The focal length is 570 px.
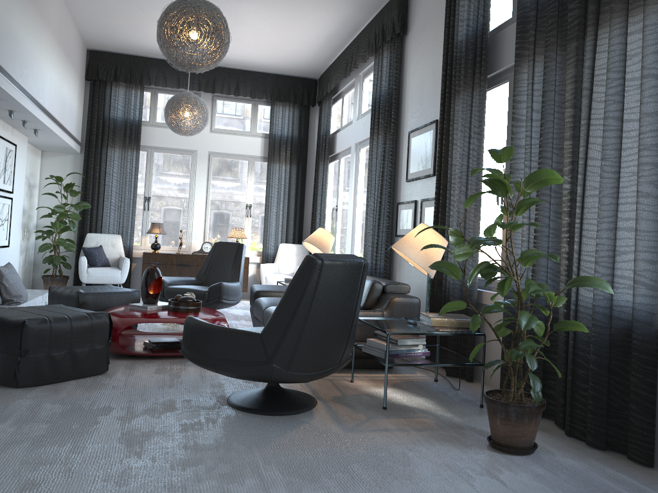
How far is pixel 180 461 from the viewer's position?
218 centimetres

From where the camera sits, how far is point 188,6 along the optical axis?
3797mm

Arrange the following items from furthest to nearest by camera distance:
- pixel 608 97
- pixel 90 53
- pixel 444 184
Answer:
1. pixel 90 53
2. pixel 444 184
3. pixel 608 97

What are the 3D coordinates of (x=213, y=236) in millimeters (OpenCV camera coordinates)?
(-1664, 186, 8214)

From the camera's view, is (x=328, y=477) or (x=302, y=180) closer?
(x=328, y=477)

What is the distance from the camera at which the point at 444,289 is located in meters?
4.18

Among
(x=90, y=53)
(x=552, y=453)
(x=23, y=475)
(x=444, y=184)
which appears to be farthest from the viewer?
(x=90, y=53)

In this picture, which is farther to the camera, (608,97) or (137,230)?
(137,230)

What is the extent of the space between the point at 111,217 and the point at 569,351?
6465 mm

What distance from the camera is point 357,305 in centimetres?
283

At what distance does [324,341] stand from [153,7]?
486 cm

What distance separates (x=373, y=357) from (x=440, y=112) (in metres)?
2.07

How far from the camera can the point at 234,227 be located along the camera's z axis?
8293 millimetres

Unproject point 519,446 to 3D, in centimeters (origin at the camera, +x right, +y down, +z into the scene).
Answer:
(82, 96, 244)

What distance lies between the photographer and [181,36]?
3.77 meters

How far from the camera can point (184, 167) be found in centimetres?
813

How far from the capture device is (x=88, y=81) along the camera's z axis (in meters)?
7.80

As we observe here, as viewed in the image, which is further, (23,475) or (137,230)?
(137,230)

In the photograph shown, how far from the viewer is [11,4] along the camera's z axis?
4.33 m

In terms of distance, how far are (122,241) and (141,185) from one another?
828mm

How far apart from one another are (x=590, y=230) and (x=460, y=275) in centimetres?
66

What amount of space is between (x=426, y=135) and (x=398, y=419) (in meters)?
2.69

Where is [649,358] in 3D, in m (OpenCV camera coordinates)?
(1.35, 0.57, 2.40)
